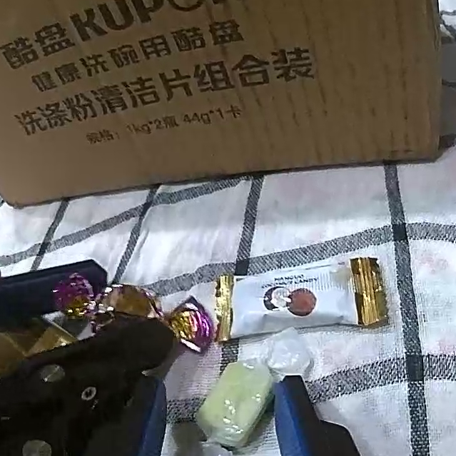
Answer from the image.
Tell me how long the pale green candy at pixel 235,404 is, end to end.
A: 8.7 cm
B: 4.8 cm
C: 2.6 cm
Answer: C
